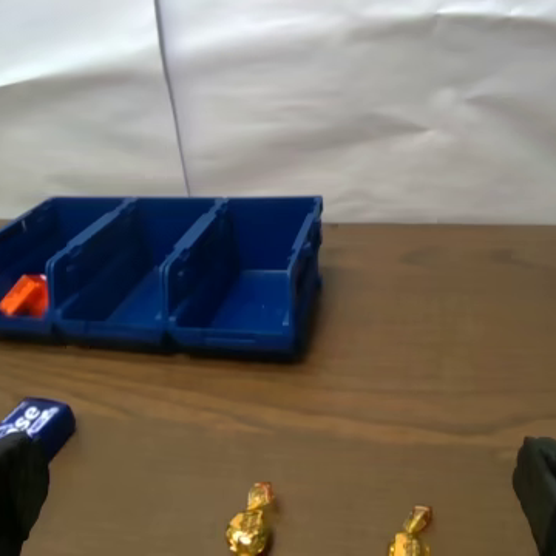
Distance from the end of the fingers to the gold-wrapped candy located at column 249, row 530, please. Give it in millimetres. Number only. 187
